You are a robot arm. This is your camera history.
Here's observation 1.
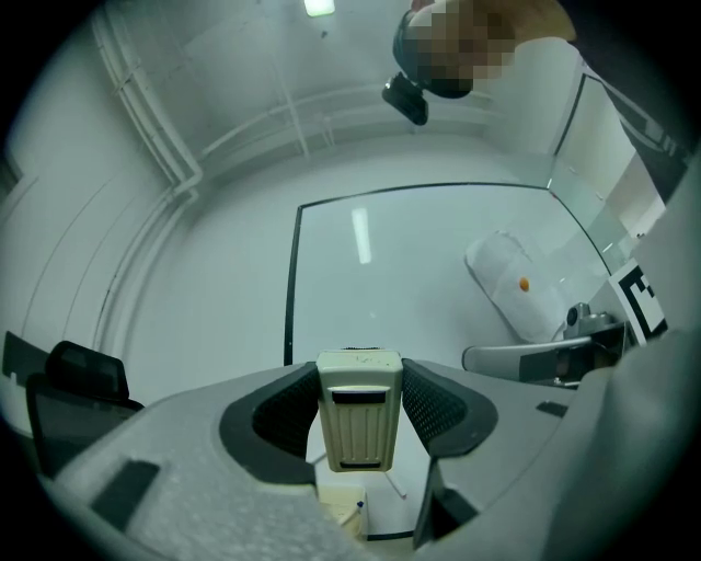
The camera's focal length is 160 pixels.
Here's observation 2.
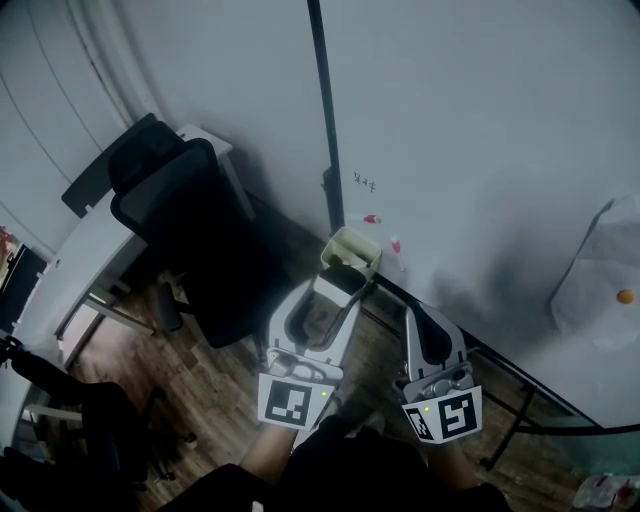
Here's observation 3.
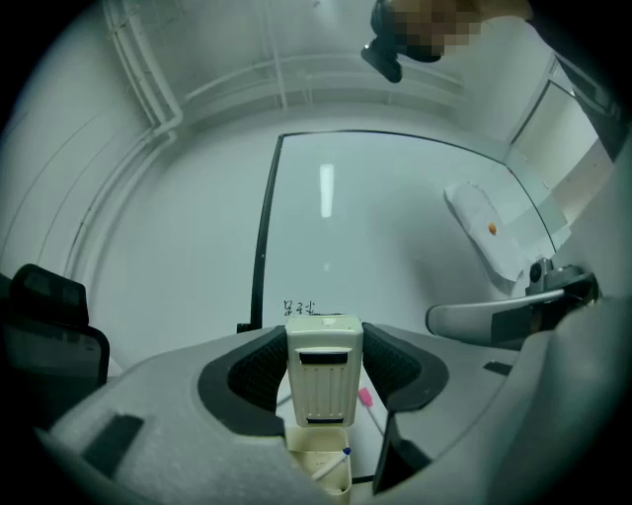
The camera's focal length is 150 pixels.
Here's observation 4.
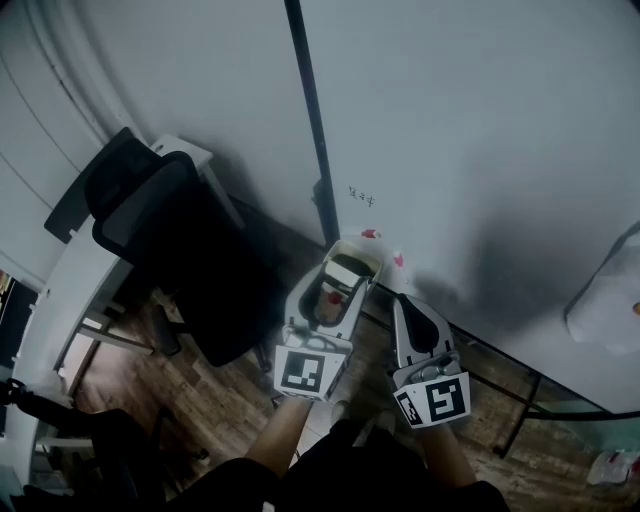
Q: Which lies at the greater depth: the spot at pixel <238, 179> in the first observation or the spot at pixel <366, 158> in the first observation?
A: For the spot at pixel <238, 179> in the first observation versus the spot at pixel <366, 158> in the first observation, the deeper object is the spot at pixel <238, 179> in the first observation.
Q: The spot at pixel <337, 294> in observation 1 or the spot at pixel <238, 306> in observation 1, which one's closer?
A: Of the two, the spot at pixel <238, 306> in observation 1 and the spot at pixel <337, 294> in observation 1, the one nearest the camera is the spot at pixel <337, 294> in observation 1.
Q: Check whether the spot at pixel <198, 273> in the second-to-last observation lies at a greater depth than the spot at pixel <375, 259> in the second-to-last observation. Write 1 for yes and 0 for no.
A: 1
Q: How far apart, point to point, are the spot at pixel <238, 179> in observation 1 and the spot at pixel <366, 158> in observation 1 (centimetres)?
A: Measured point to point, the spot at pixel <238, 179> in observation 1 and the spot at pixel <366, 158> in observation 1 are 169.9cm apart.
